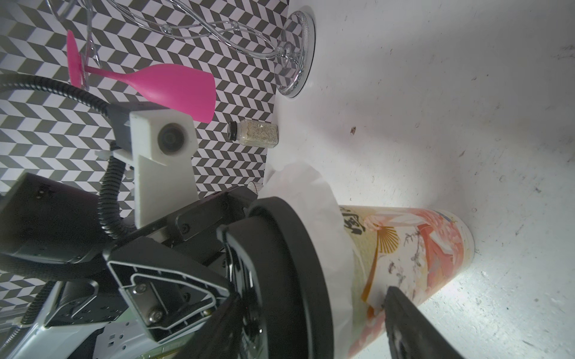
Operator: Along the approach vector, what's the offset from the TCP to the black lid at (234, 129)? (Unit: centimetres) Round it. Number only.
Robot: 40
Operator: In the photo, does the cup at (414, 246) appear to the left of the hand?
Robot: Nope.
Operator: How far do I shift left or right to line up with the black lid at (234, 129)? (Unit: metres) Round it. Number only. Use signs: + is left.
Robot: 0.14
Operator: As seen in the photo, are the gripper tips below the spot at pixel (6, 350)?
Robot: Nope.
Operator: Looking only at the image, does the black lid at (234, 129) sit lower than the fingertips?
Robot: Nope.
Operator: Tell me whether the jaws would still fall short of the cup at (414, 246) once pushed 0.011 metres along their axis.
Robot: Yep.
